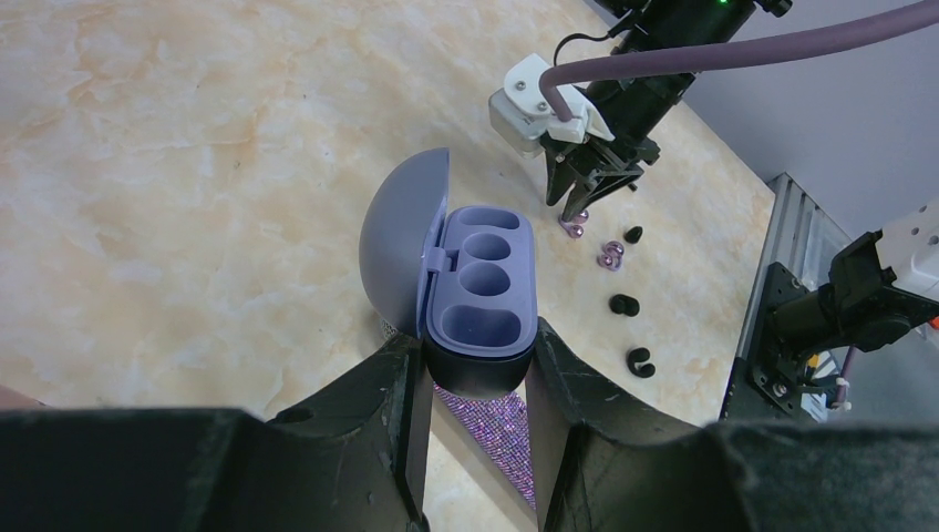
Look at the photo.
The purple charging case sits 0.12 m from the camera.
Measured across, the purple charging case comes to 0.06 m.
